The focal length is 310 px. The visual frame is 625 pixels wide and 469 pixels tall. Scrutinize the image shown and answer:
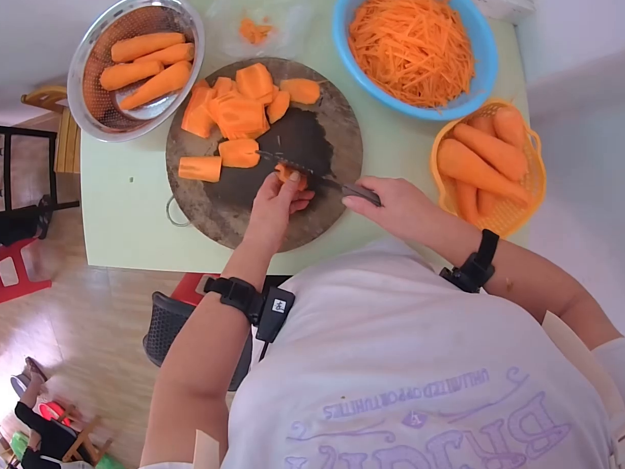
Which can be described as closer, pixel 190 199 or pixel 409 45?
pixel 409 45

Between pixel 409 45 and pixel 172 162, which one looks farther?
pixel 172 162

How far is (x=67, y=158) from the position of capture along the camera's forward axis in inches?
37.75

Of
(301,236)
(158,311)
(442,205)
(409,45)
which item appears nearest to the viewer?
(409,45)

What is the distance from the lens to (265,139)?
501 millimetres

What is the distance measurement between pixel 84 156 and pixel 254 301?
20.37 inches

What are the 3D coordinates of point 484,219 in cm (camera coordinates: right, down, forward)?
(34.0, -2.4, 54.7)

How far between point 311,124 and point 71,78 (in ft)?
1.59

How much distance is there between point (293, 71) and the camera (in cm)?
48.0

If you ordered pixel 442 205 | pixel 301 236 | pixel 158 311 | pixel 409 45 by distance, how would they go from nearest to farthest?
pixel 409 45
pixel 442 205
pixel 301 236
pixel 158 311

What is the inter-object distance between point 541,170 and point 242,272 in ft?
1.81

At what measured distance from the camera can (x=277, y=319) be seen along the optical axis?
37.0 centimetres

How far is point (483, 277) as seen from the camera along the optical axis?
326 millimetres

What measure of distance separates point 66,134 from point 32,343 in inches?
56.65

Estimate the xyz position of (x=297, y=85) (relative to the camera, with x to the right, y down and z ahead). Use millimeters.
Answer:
(-22, -250, 483)

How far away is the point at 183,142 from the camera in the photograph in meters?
0.50

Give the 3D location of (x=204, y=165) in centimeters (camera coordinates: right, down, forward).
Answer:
(-18.6, -11.8, 50.5)

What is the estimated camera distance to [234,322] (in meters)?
0.34

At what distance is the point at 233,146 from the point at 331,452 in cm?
46.5

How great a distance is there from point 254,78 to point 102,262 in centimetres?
54.4

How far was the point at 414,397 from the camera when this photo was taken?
17.7cm

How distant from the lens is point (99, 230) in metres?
0.57
